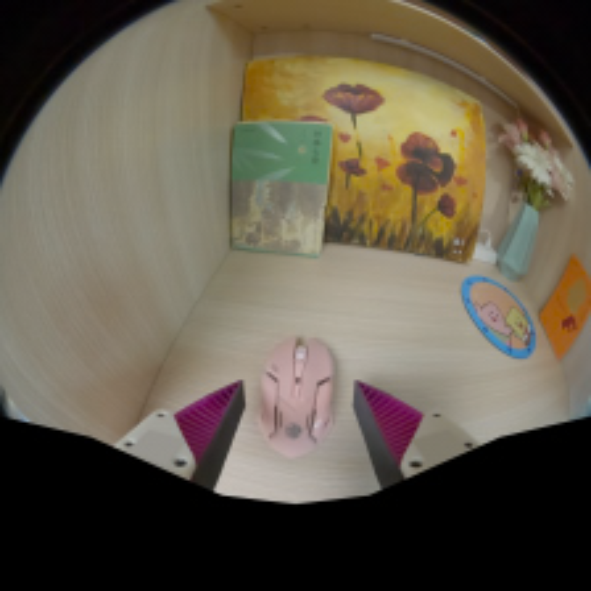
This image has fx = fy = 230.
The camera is 0.22 m above the shelf.
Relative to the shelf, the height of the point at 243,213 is 0.07 m.
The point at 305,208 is 0.08 m above the shelf.
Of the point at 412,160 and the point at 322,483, the point at 412,160 is higher.
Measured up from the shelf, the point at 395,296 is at 0.00 m.
